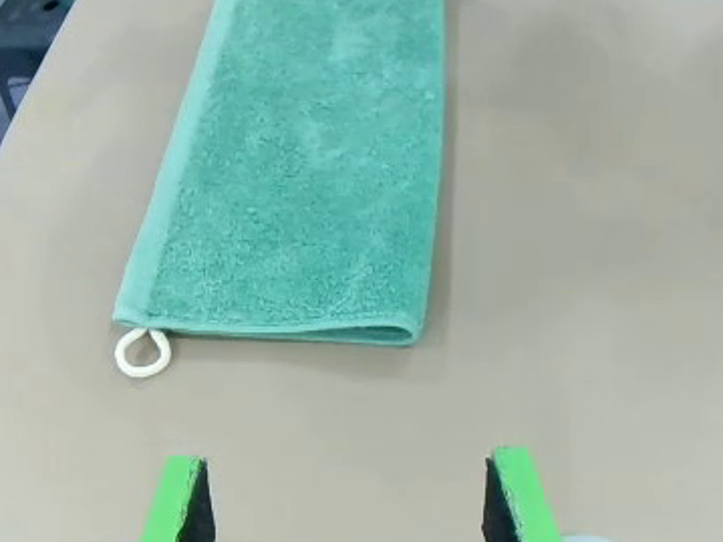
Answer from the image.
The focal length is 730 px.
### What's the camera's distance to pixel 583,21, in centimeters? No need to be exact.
Roughly 51 cm.

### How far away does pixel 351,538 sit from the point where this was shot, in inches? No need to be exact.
Roughly 13 in.

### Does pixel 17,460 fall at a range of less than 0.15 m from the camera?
No.

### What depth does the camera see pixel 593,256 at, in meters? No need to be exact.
Roughly 0.40 m.

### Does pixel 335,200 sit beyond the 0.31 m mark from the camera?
Yes.

